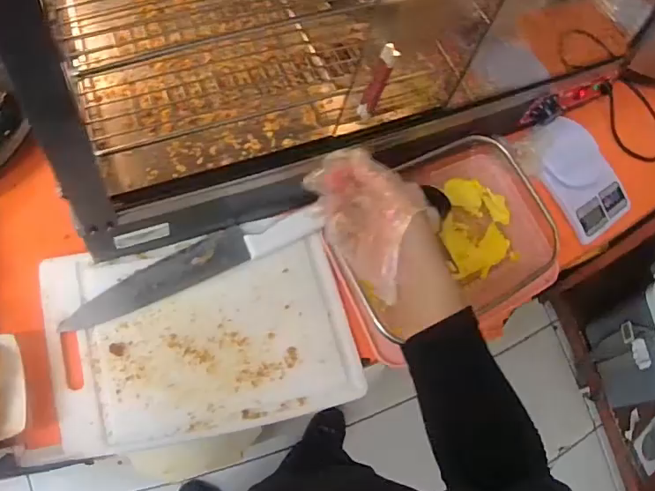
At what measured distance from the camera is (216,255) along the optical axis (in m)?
0.642

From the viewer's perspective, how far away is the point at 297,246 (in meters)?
0.678

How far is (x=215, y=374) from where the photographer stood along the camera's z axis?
0.590 m

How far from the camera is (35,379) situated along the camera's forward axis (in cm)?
55.2

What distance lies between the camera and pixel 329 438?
1.417 m

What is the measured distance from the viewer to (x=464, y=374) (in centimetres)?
45.0

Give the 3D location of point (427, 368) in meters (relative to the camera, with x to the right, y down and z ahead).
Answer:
(0.088, 0.107, 0.455)

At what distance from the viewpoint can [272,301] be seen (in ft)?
2.118

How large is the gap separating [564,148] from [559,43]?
22.4cm

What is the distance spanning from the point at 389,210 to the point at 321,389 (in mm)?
259

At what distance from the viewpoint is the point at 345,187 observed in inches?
19.09

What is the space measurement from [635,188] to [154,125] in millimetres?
819

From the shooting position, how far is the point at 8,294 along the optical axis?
57.6cm

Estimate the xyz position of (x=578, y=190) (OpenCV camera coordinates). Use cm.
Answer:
(38.9, -6.4, 77.0)

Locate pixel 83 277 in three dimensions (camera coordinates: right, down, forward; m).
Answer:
(-0.284, 0.046, 0.596)
